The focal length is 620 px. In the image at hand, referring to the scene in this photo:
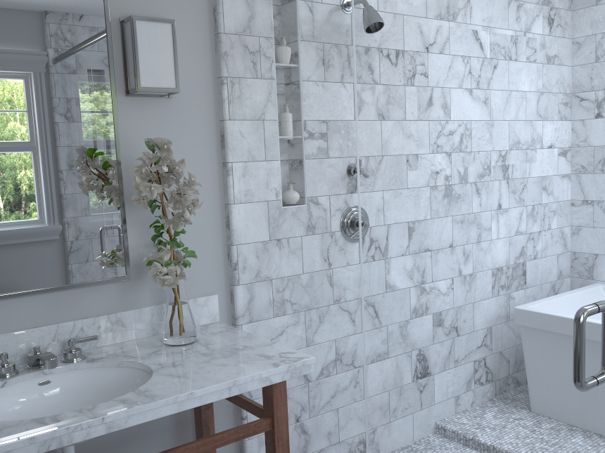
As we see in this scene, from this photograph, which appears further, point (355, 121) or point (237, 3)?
point (237, 3)

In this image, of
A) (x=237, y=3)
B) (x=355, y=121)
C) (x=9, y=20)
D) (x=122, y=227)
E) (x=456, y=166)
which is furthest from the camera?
(x=237, y=3)

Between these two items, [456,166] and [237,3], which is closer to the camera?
[456,166]

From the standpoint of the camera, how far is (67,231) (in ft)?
6.83

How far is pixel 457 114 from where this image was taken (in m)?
5.16

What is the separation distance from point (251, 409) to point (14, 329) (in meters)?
0.82

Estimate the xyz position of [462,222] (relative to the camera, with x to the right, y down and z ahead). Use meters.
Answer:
(1.23, -0.03, 4.79)

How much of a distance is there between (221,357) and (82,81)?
1026 millimetres

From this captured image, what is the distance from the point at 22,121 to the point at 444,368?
3.27m

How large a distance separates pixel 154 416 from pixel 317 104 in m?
3.98

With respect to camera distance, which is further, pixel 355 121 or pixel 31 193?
pixel 355 121

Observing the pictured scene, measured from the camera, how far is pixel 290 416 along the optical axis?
4.46 m

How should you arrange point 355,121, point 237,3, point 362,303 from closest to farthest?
point 362,303, point 355,121, point 237,3

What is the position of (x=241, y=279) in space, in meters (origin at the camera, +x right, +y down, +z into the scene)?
(-0.24, 0.21, 2.48)

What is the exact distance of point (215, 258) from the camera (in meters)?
2.45

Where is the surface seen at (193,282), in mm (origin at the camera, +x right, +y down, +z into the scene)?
(-421, 217, 2399)

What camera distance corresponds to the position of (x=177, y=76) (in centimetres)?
221

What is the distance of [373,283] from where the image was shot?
4526 millimetres

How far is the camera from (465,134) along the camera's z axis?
510 centimetres

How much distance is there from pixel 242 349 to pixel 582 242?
385cm

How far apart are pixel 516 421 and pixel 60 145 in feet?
10.9

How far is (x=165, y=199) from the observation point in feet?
7.59

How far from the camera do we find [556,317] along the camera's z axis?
4.19m
